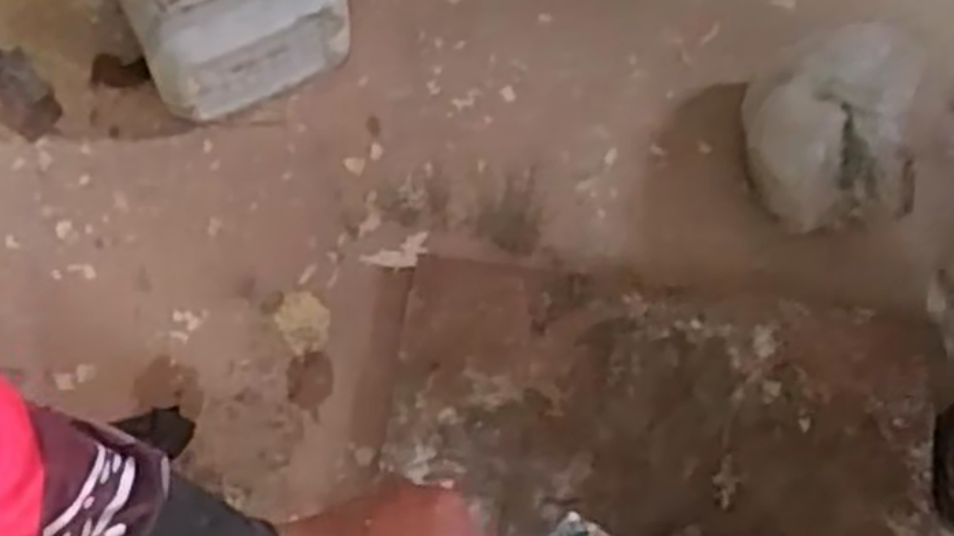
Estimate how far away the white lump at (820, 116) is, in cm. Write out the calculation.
Opposite edges: (831, 32), (831, 226)
Physical span ~ 14.0 cm
Apparent span = 226 - 32 = 194 px
Focal length ~ 1030 px
Depth = focal length * physical span / apparent span = 1030 * 14.0 / 194 = 74.3 cm
